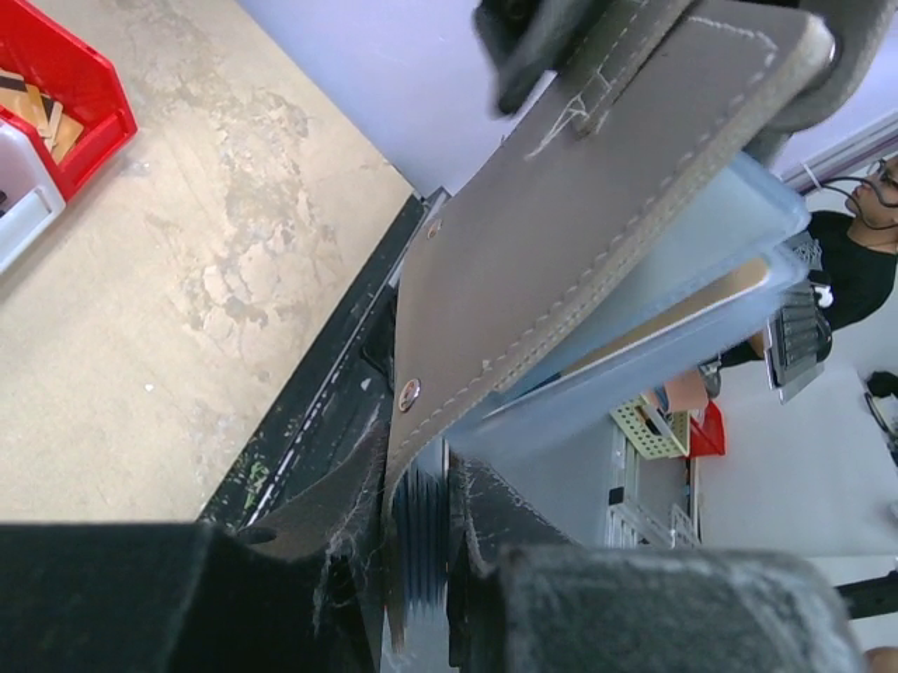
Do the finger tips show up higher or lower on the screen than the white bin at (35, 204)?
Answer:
The finger tips are lower in the photo.
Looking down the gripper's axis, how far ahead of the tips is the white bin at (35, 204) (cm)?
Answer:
28.3 cm ahead.
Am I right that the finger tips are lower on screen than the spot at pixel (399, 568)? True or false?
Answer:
False.
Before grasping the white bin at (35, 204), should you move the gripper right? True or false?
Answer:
False.
